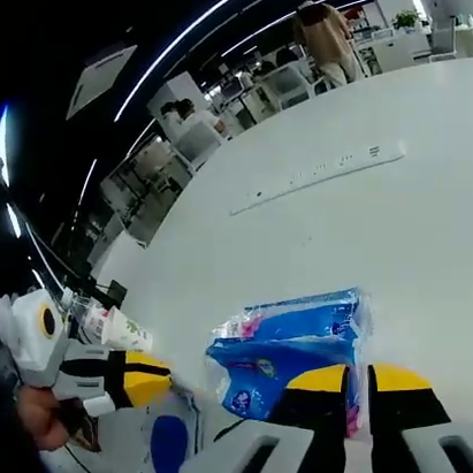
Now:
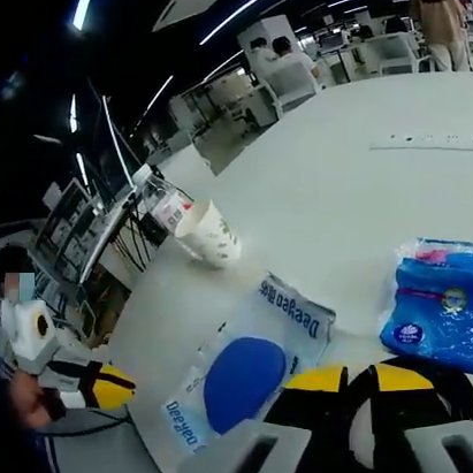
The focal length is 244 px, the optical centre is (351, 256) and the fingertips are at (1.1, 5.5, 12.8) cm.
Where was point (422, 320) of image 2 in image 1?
[249, 387]
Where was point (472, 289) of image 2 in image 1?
[274, 355]
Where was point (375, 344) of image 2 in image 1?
[228, 410]
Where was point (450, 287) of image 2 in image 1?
[256, 356]
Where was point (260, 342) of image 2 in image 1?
[170, 418]
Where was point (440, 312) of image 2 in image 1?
[259, 378]
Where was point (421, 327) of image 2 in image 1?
[249, 393]
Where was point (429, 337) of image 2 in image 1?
[256, 402]
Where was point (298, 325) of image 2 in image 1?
[181, 401]
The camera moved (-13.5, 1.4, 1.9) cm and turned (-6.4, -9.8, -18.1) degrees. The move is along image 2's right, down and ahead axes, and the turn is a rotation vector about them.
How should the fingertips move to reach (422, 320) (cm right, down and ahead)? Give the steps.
Same point in image 1: (249, 387)
Lens distortion: too large to triangulate
Depth by eye ≈ 17.4 cm
Right of the camera ≈ 5.4 cm
Down from the camera ≈ 4.9 cm
From the fingertips = (right, down, depth) - fingertips = (5.4, 4.9, 17.4) - (1.1, 5.5, 12.8) = (4.3, -0.6, 4.6) cm
Between the fingers? no
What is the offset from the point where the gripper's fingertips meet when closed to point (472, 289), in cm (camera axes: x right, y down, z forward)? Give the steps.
Same point in image 1: (274, 355)
Lens distortion: too large to triangulate
Depth by eye ≈ 16.1 cm
Right of the camera ≈ 8.8 cm
Down from the camera ≈ 2.4 cm
From the fingertips = (right, down, depth) - fingertips = (8.8, 2.4, 16.1) - (1.1, 5.5, 12.8) = (7.7, -3.1, 3.3) cm
Between the fingers? no
